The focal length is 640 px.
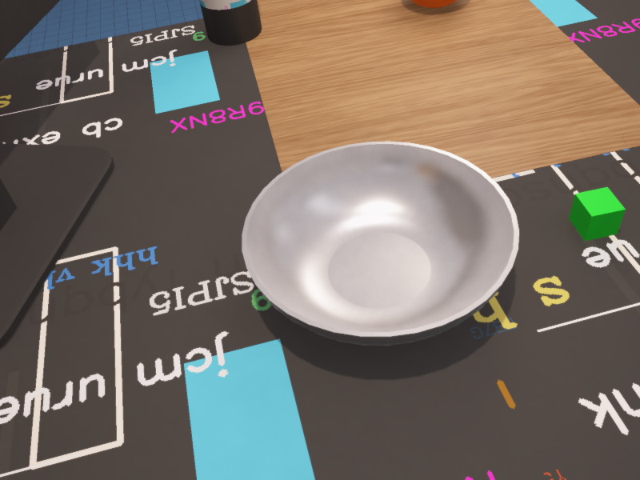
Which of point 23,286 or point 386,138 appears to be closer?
point 23,286

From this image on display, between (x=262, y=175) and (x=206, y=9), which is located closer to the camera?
(x=262, y=175)

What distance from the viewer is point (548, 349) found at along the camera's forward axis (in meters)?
0.382

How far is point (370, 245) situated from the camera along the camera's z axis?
45.0cm

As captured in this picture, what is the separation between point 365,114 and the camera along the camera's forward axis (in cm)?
56.9

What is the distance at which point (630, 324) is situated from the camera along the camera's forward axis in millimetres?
389

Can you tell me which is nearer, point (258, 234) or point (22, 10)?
point (258, 234)

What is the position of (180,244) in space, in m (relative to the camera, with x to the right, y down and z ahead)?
(-0.104, 0.003, 0.475)

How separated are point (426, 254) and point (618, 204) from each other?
0.131 meters

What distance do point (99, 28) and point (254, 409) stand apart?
2522 mm

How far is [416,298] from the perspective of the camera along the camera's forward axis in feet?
1.354

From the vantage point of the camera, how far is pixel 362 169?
18.54 inches

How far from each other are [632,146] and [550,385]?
0.238m

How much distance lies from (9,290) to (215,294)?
145mm

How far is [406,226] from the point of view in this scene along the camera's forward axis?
1.505 feet

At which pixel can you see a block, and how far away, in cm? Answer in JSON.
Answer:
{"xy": [596, 214], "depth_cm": 42.4}

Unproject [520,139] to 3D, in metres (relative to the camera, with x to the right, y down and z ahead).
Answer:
(0.164, -0.082, 0.523)

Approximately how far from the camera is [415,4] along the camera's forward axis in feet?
2.316
